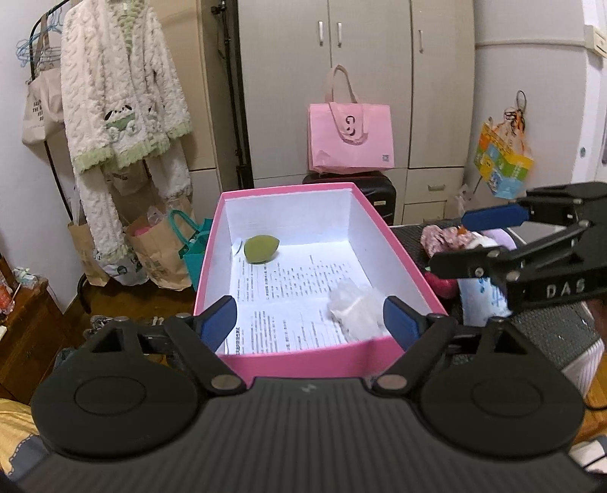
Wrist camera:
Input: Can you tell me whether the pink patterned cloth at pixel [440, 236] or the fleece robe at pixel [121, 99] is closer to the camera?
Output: the pink patterned cloth
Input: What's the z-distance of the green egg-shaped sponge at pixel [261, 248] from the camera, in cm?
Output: roughly 43.7 centimetres
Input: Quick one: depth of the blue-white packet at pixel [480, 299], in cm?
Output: roughly 29.9 centimetres
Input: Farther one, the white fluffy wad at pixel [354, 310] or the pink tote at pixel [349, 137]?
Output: the pink tote
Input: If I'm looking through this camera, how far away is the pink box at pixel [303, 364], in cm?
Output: roughly 18.9 centimetres
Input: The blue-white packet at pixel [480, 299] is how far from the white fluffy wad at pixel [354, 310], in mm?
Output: roughly 162 millimetres
